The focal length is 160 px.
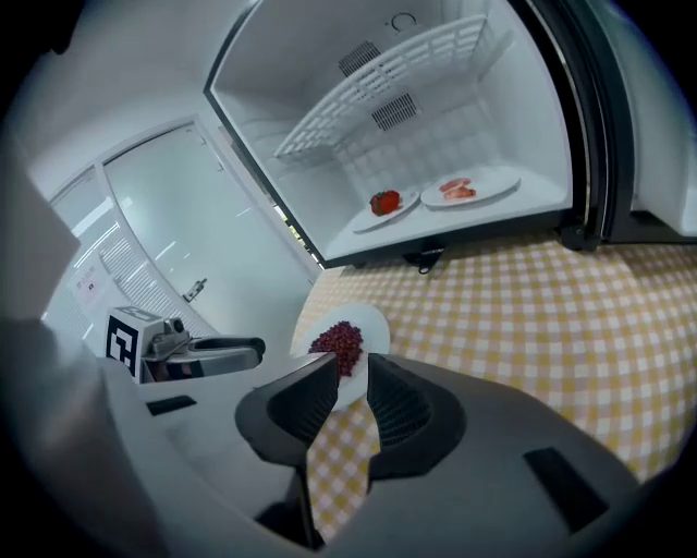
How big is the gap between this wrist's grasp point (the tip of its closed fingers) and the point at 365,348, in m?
0.08

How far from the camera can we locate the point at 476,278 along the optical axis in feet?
0.55

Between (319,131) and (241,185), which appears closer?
(319,131)

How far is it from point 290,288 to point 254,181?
109.9 centimetres

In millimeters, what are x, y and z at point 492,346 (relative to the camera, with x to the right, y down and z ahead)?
(120, 60, 107)

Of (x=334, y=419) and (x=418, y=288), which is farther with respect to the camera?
(x=418, y=288)

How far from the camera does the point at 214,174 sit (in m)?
1.08

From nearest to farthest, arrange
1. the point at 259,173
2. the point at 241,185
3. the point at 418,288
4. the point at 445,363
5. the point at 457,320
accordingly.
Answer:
the point at 445,363
the point at 457,320
the point at 418,288
the point at 259,173
the point at 241,185

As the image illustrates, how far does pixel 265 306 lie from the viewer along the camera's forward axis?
1374 millimetres

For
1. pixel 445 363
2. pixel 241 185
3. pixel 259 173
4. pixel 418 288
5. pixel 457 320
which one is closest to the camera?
pixel 445 363

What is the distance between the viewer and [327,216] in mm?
331

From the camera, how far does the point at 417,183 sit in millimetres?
332

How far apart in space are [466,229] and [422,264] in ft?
0.23

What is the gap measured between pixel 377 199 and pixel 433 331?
247 mm

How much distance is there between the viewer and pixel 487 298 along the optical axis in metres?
0.14

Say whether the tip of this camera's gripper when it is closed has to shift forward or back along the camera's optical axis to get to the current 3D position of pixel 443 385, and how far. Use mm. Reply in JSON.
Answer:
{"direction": "back", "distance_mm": 51}

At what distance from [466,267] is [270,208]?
5.376ft

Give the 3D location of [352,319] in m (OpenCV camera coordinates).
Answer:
(0.002, 0.064, 0.226)

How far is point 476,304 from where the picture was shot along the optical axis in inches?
5.71

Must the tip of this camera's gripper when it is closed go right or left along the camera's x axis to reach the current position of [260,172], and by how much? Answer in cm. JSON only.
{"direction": "left", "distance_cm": 15.0}

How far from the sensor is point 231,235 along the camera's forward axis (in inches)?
47.61

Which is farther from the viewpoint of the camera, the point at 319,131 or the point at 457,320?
the point at 319,131

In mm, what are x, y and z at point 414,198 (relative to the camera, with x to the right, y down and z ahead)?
(110, -131, 260)

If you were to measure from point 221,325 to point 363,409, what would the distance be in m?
1.42

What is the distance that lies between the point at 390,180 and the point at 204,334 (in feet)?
4.62

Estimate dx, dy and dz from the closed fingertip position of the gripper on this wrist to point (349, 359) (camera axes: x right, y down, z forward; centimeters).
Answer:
(0.5, 4.3, 6.8)

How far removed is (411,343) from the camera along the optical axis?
0.515 ft
